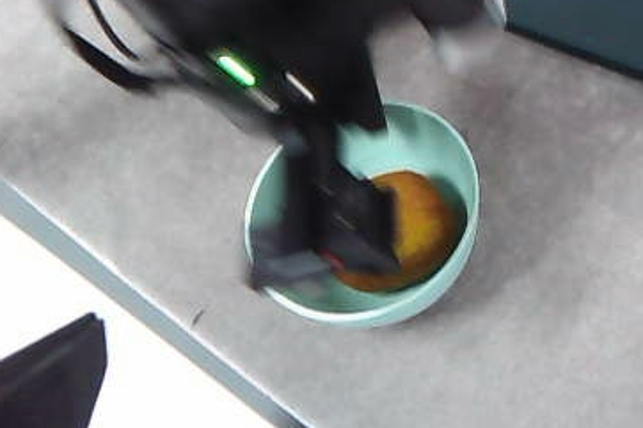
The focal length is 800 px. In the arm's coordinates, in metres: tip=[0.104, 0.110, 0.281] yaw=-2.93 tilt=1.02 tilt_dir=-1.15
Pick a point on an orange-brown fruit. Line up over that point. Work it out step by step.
Orange-brown fruit: at (428, 226)
Where the gripper would land: below the picture
Gap right in the picture ≈ -0.056 m
Gap up in the picture ≈ 0.144 m
Picture right, in the arm's axes = (cos(yaw), sin(yaw)) = (cos(-2.93), sin(-2.93)) = (-0.978, -0.210)
Picture up, in the arm's axes = (-sin(yaw), cos(yaw)) = (0.210, -0.978)
Move = gap right × picture right + gap up × picture up = -0.056 × (-0.978, -0.210) + 0.144 × (0.210, -0.978) = (0.085, -0.129) m
New position = tip + move = (0.104, 0.110) + (0.085, -0.129) = (0.189, -0.019) m
Length of the move = √(0.085² + (-0.129)²) = 0.154 m
Lined up before moving (within 0.02 m)? 0.154 ≥ 0.02, so no
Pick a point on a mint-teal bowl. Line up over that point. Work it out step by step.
Mint-teal bowl: at (452, 157)
Where the gripper would land: below the picture
Gap right in the picture ≈ -0.042 m
Gap up in the picture ≈ 0.180 m
Picture right, in the arm's axes = (cos(yaw), sin(yaw)) = (cos(-2.93), sin(-2.93)) = (-0.978, -0.210)
Picture up, in the arm's axes = (-sin(yaw), cos(yaw)) = (0.210, -0.978)
Move = gap right × picture right + gap up × picture up = -0.042 × (-0.978, -0.210) + 0.180 × (0.210, -0.978) = (0.079, -0.167) m
New position = tip + move = (0.104, 0.110) + (0.079, -0.167) = (0.183, -0.057) m
Length of the move = √(0.079² + (-0.167)²) = 0.185 m
Lined up before moving (within 0.02 m)? 0.185 ≥ 0.02, so no
